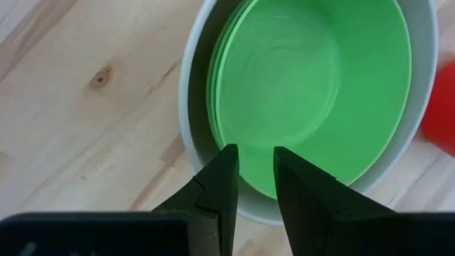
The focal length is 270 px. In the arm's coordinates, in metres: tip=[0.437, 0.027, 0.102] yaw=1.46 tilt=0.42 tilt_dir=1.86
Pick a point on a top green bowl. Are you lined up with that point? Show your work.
Top green bowl: at (313, 70)
Where the gripper would land: (200, 116)
Offset right in the picture: about 0.064 m
Offset up in the picture: about 0.033 m
Picture right, in the arm's axes = (cos(yaw), sin(yaw)) = (cos(1.46), sin(1.46)) = (0.111, 0.994)
Picture up, in the arm's axes = (-sin(yaw), cos(yaw)) = (-0.994, 0.111)
Move = offset right * picture right + offset up * picture up = 0.064 * (0.111, 0.994) + 0.033 * (-0.994, 0.111) = (-0.026, 0.067) m
Goal = tip + move = (0.437, 0.027) + (-0.026, 0.067) = (0.411, 0.094) m
Length of the move = sqrt((-0.026)^2 + 0.067^2) = 0.072 m
Lined up (within 0.02 m)? 0.072 >= 0.02, so no
